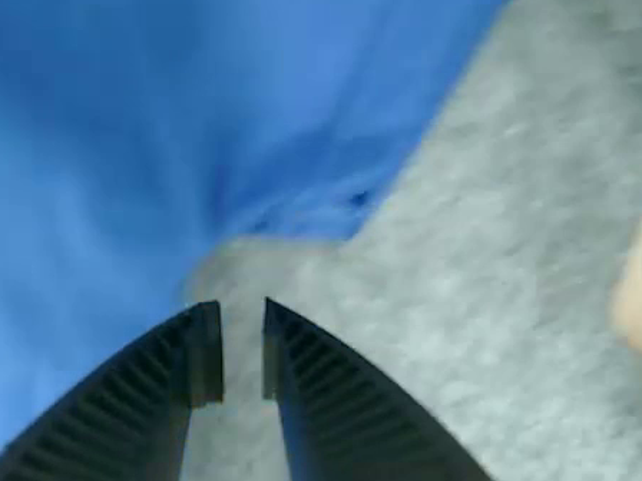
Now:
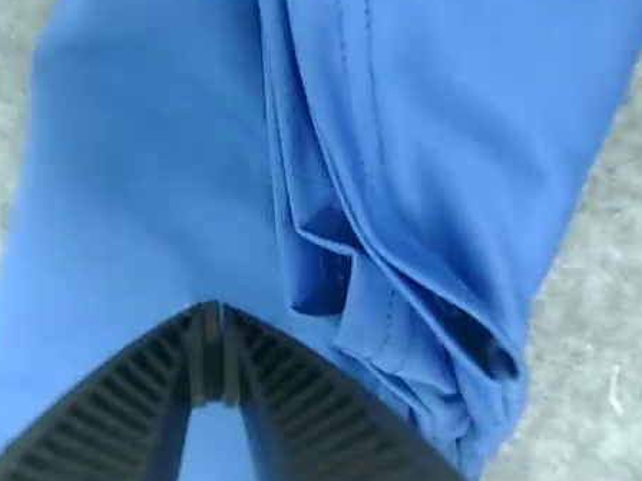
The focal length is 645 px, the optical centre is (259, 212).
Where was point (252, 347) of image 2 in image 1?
on the gripper
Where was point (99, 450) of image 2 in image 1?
on the gripper
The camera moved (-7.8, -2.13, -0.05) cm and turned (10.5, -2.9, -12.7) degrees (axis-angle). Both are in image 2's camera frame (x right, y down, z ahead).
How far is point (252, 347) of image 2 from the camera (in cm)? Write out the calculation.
Same point in image 1: it moves with the camera, so can't triangulate
Depth by eye ~ 11.9 cm
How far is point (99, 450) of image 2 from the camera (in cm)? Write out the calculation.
Same point in image 1: it moves with the camera, so can't triangulate
Depth by eye ~ 9.1 cm
